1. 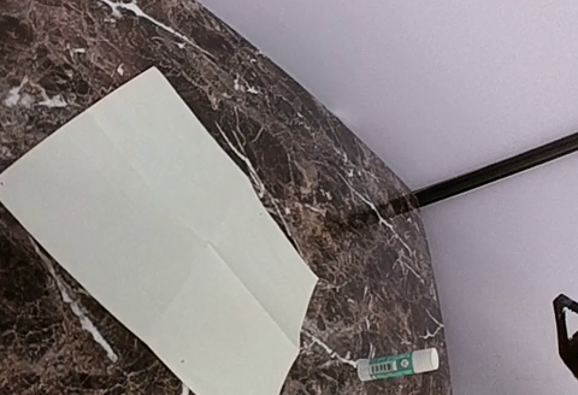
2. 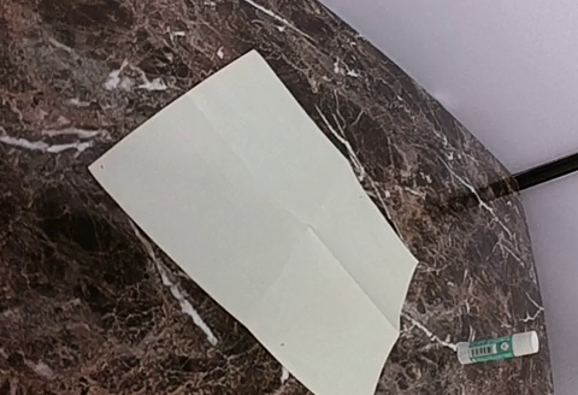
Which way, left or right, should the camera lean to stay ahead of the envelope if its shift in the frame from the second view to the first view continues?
left
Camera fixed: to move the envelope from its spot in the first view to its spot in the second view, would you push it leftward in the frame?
no
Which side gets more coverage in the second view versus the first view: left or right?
left
